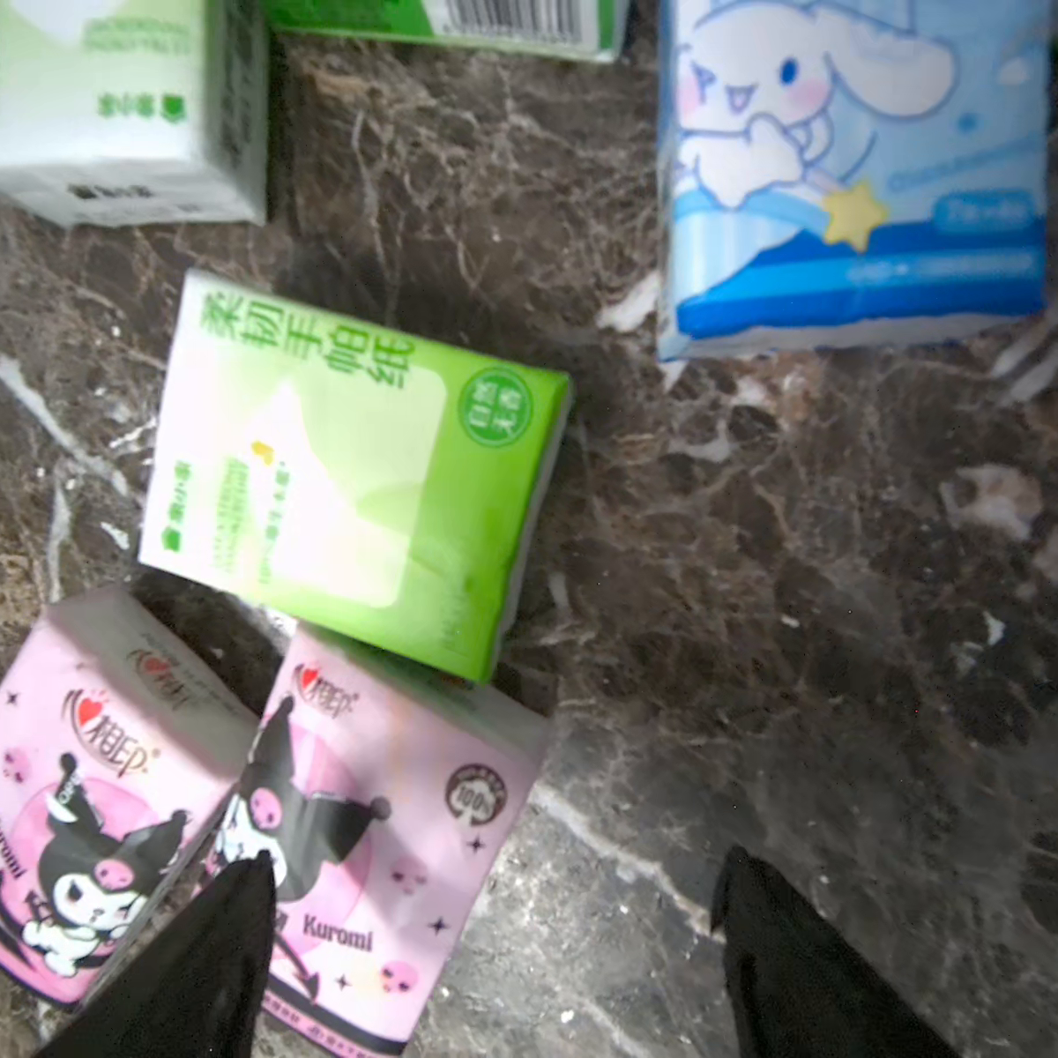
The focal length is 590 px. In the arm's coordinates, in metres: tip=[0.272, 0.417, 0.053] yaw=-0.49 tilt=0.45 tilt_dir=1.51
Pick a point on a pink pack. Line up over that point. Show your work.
Pink pack: pixel (383, 823)
Where the gripper would land: (503, 845)
Offset right in the picture ≈ -0.022 m
Offset up in the picture ≈ 0.002 m
Picture right, in the arm's axes = (cos(yaw), sin(yaw)) = (cos(-0.49), sin(-0.49)) = (0.882, -0.471)
Picture up, in the arm's axes = (-sin(yaw), cos(yaw)) = (0.471, 0.882)
Move = offset right × picture right + offset up × picture up = -0.022 × (0.882, -0.471) + 0.002 × (0.471, 0.882) = (-0.018, 0.012) m
New position = tip + move = (0.272, 0.417) + (-0.018, 0.012) = (0.254, 0.429) m
Distance to move = √((-0.018)² + 0.012²) = 0.022 m
Lined up already (within 0.02 m)? 0.022 ≥ 0.02, so no
